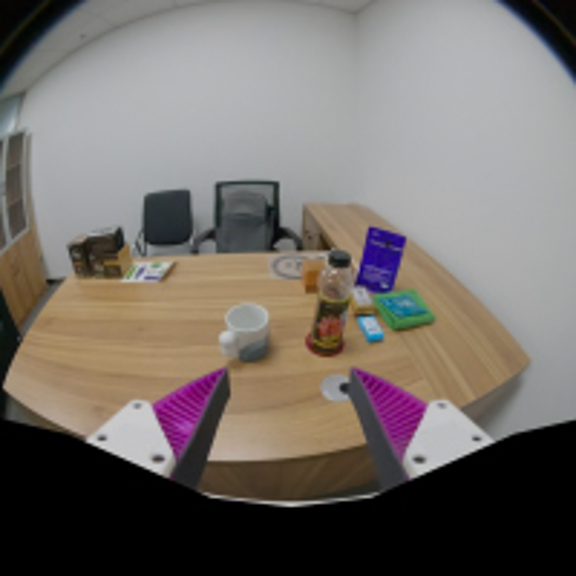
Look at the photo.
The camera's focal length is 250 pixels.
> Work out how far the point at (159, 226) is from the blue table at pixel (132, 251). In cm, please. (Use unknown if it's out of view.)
unknown
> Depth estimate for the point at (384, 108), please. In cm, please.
I'd estimate 120.4 centimeters.
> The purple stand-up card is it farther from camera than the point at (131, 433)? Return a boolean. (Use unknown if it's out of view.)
True
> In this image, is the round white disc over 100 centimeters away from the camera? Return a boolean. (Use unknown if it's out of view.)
False
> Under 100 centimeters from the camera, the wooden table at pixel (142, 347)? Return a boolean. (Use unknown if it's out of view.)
True
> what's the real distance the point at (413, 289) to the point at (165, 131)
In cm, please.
My estimate is 189.4 centimeters.
